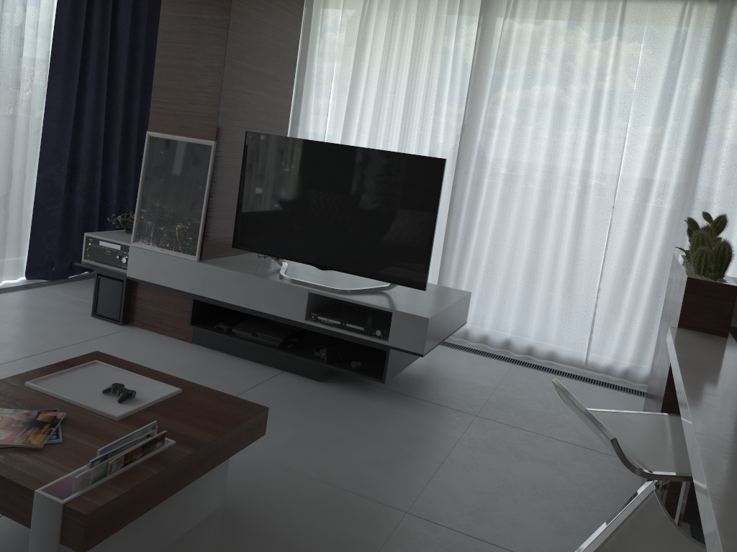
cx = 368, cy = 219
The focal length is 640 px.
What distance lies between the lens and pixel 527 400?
362 cm

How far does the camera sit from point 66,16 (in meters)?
4.53

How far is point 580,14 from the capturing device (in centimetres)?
422

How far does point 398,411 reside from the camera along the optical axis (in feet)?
10.5

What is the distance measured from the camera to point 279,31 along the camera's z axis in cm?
406

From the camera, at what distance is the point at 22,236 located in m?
4.58

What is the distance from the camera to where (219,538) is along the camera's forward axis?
2003mm

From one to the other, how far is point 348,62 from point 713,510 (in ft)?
14.2

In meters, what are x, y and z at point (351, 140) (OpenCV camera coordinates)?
(-0.13, -0.62, 4.99)

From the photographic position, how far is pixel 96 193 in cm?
500

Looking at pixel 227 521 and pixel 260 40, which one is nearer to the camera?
pixel 227 521

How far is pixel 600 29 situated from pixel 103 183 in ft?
12.9

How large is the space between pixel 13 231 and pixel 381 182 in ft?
9.16

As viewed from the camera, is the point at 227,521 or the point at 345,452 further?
the point at 345,452

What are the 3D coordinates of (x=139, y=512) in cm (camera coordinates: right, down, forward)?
(-60, 77, 166)

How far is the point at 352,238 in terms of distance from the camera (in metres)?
3.50

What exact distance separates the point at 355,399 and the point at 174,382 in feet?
3.92

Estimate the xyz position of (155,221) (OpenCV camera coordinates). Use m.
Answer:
(-1.27, 0.01, 3.80)

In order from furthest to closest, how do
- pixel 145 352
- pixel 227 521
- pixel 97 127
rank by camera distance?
pixel 97 127, pixel 145 352, pixel 227 521

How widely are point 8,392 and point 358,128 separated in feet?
10.9

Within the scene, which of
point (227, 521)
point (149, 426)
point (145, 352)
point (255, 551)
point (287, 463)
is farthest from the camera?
point (145, 352)

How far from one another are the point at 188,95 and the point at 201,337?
4.67ft

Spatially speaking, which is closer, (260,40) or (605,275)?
(260,40)
